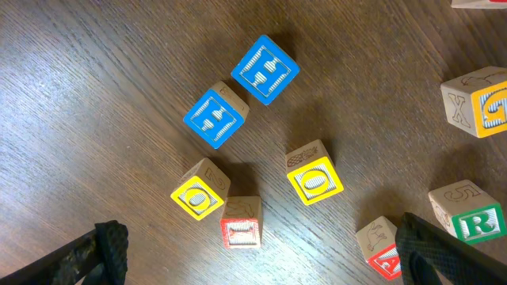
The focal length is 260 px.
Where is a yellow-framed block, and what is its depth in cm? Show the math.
Pixel: (314, 173)
Edge pixels: (296, 190), (335, 172)
Apparent size = √((335 − 296)² + (190 − 172)²) = 43 px
Actual size ≈ 2.9 cm
Depth = focal length × actual size / apparent size = 260 × 2.9 / 43 = 17.5 cm
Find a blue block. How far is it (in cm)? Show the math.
Pixel: (214, 119)
Edge pixels: (196, 104), (231, 135)
Apparent size = √((231 − 196)² + (135 − 104)²) = 47 px
Actual size ≈ 3.0 cm
Depth = focal length × actual size / apparent size = 260 × 3.0 / 47 = 16.6 cm
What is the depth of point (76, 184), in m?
0.236
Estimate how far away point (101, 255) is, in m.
0.075
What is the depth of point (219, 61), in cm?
18.2
